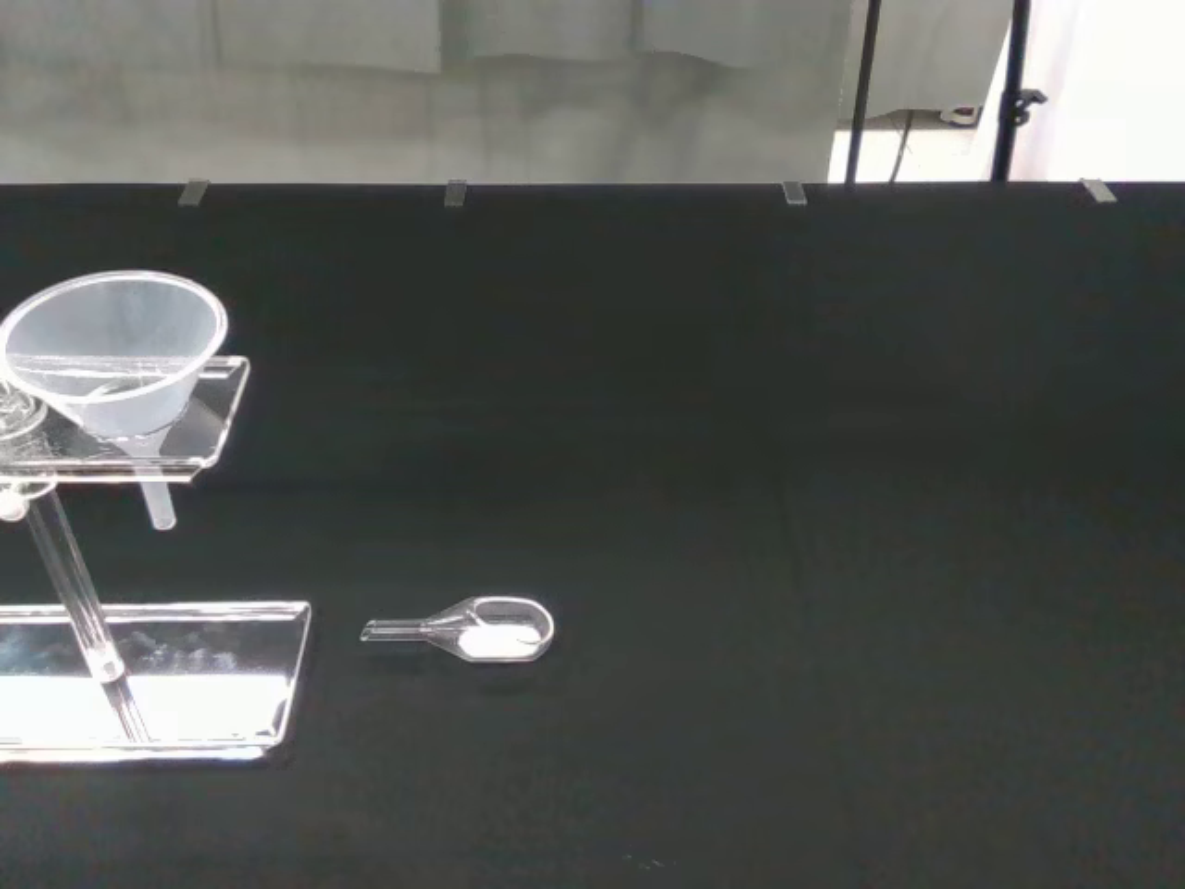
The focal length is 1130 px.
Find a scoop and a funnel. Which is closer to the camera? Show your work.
Scoop: at (471, 632), depth ≈ 63.3 cm
Funnel: at (117, 354), depth ≈ 50.3 cm
Comparison: 50.3 < 63.3
Closer: funnel
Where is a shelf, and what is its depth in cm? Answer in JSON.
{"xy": [213, 419], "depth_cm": 48.8}
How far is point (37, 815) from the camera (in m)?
0.550
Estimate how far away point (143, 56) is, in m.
1.252
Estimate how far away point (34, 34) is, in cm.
123.3
